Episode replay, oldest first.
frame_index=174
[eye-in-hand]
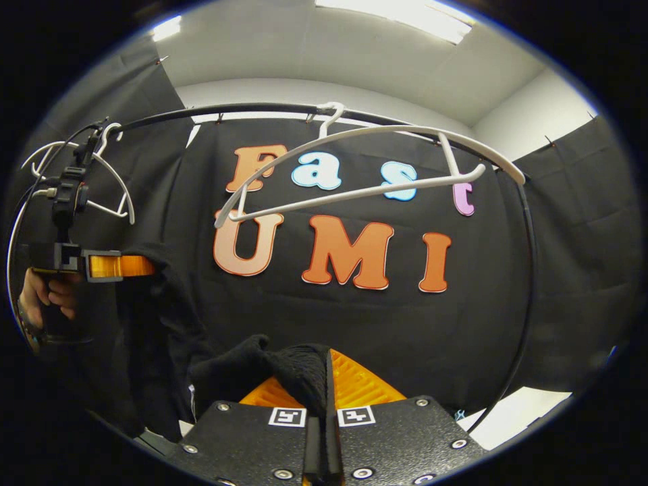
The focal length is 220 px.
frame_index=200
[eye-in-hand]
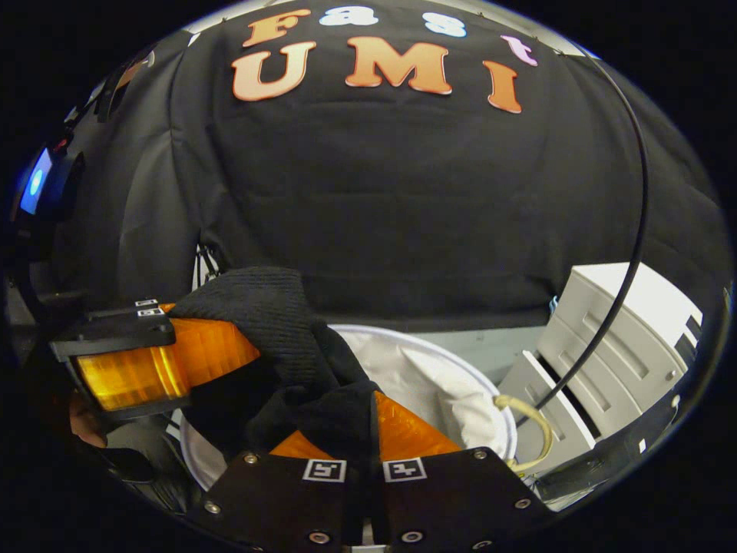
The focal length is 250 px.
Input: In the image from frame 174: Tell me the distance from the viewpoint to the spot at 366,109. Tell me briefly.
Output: Roughly 199.7 cm.
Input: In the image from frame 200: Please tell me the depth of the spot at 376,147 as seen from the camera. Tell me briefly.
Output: Depth: 71.8 cm.
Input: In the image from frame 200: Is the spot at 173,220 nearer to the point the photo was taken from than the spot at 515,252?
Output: Yes.
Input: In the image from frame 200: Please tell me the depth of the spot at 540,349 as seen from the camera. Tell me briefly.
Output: Somewhere near 43.9 cm.
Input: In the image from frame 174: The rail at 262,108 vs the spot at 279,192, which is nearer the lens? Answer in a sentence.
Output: The rail at 262,108 is closer to the camera.
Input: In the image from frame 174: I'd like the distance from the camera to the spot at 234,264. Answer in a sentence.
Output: I'd say 89.9 cm.
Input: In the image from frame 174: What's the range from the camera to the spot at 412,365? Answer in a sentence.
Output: It's roughly 81.3 cm from the lens.
